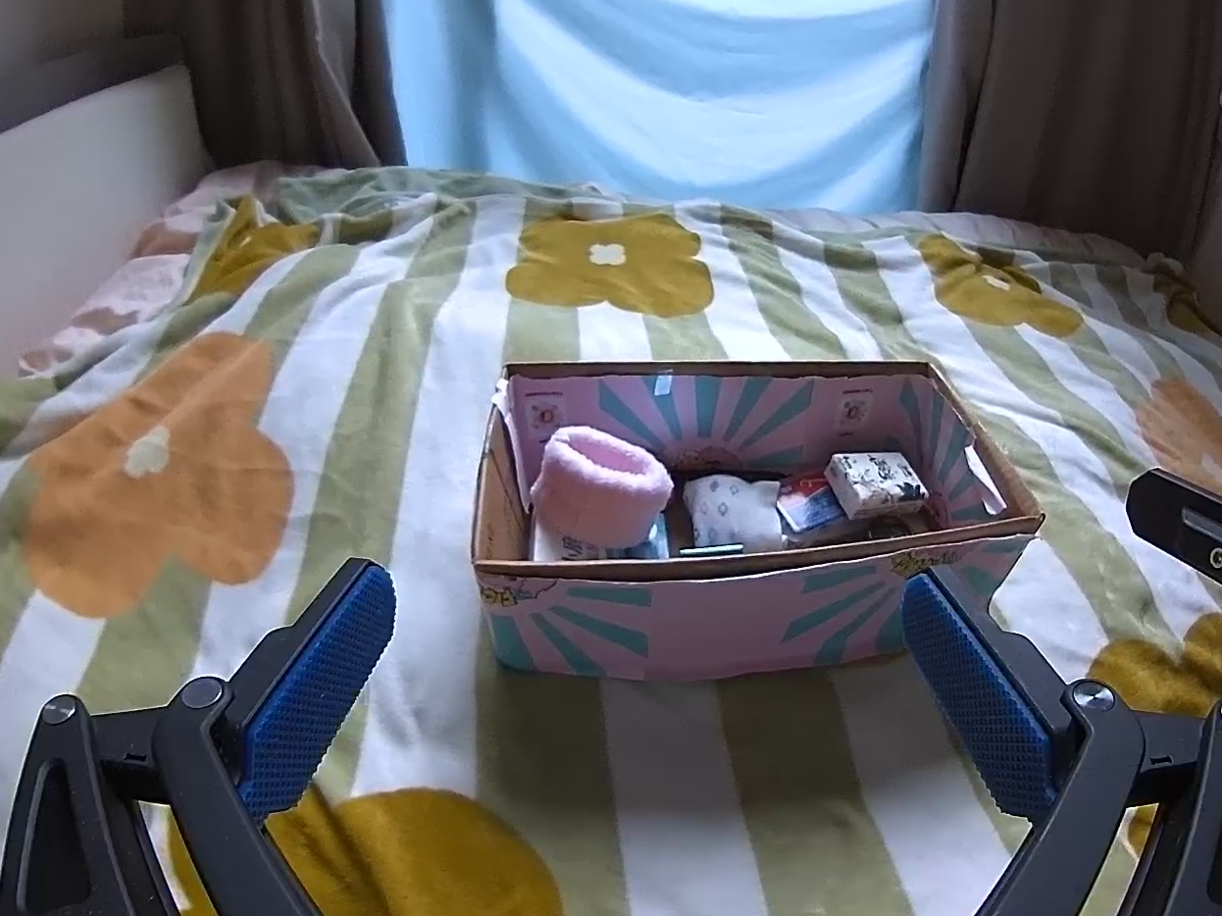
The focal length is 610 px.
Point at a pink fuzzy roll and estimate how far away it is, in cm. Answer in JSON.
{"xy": [601, 483], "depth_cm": 33.3}
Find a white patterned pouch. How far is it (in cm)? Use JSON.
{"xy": [729, 510], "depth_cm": 38.4}
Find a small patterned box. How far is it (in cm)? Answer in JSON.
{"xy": [875, 482], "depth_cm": 38.9}
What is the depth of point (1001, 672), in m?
0.074
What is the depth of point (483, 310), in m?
0.589
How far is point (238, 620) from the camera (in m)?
0.315
